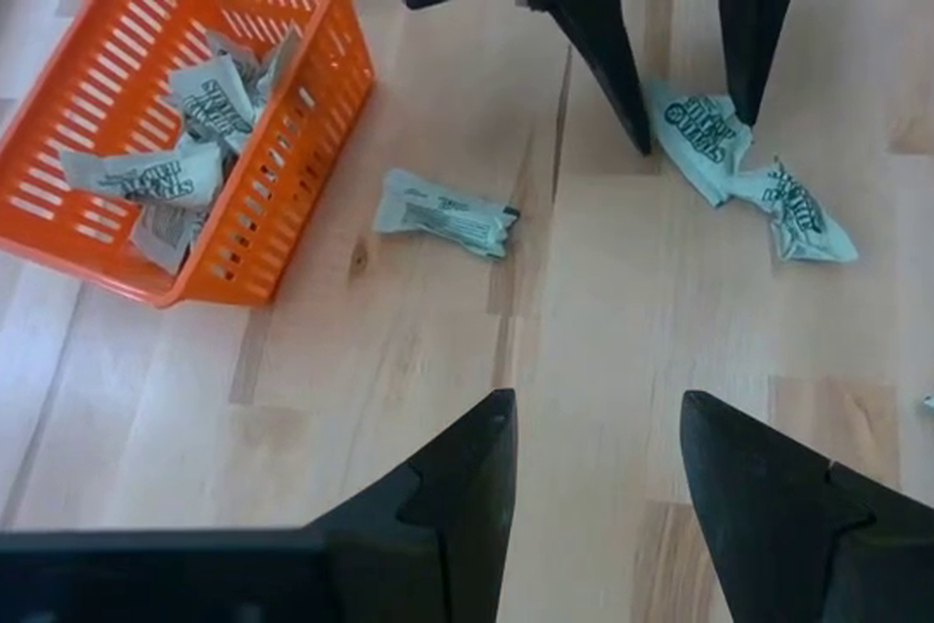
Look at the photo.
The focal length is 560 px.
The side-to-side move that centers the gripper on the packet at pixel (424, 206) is 64 mm left.
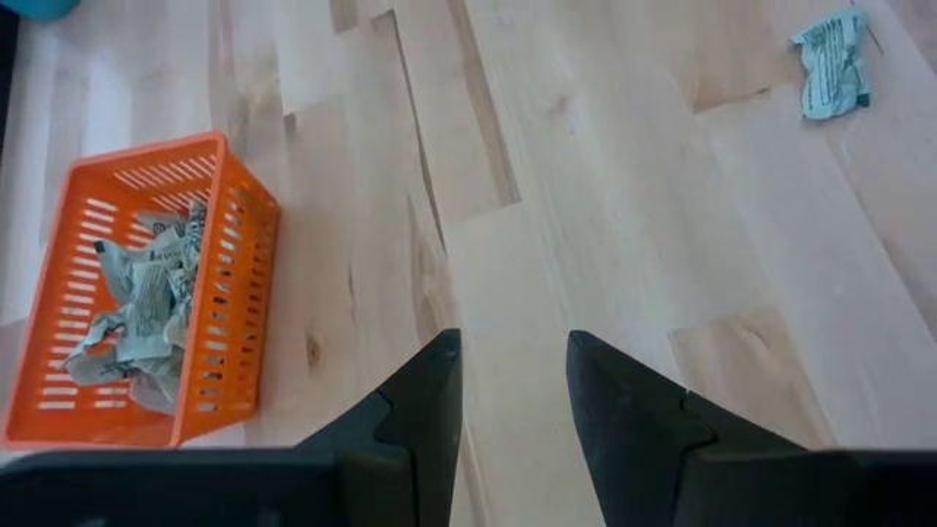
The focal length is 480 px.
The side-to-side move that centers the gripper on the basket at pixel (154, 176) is 190 mm left.
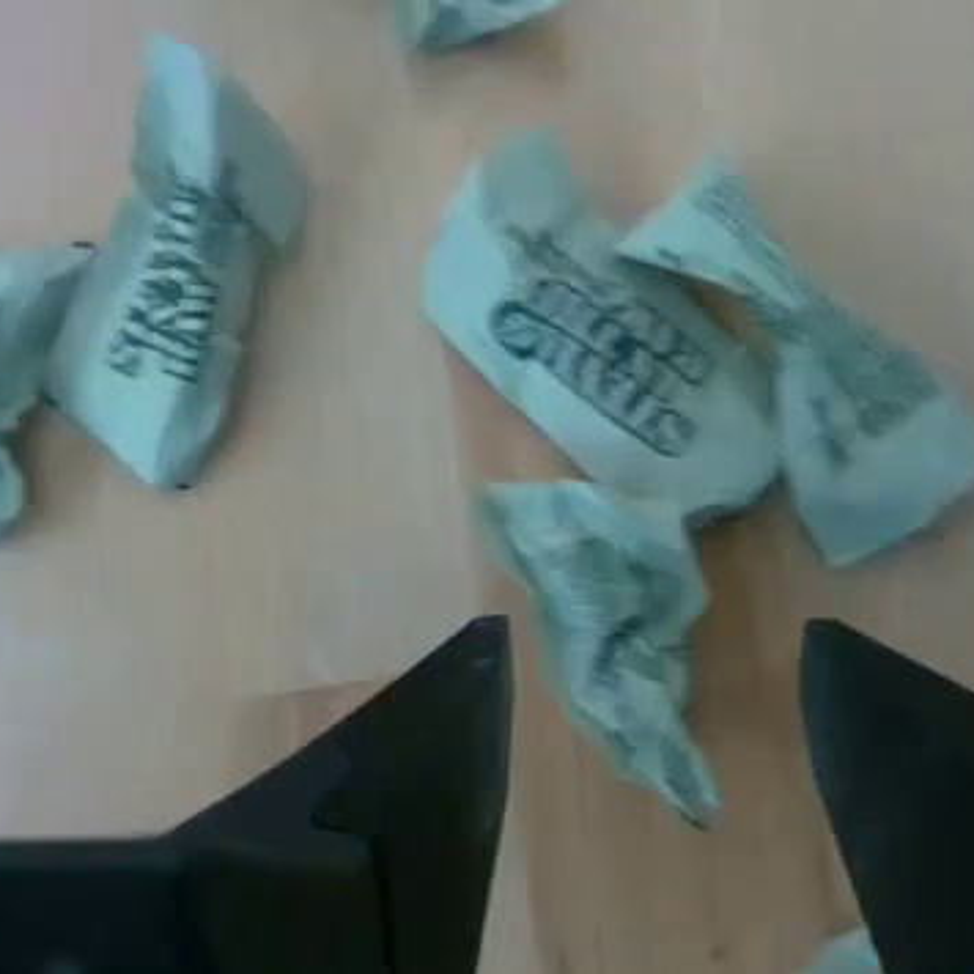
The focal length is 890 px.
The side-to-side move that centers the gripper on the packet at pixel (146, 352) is 75 mm left.
